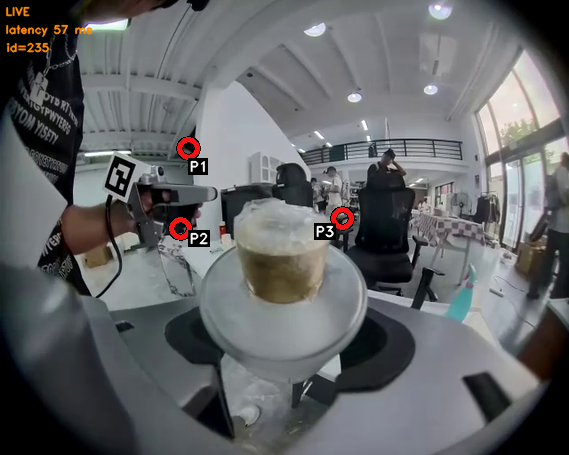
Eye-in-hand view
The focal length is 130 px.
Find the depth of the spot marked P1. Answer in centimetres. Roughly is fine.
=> 278cm
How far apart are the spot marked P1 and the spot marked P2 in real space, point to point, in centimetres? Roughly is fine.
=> 404cm
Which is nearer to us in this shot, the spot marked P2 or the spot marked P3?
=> the spot marked P2
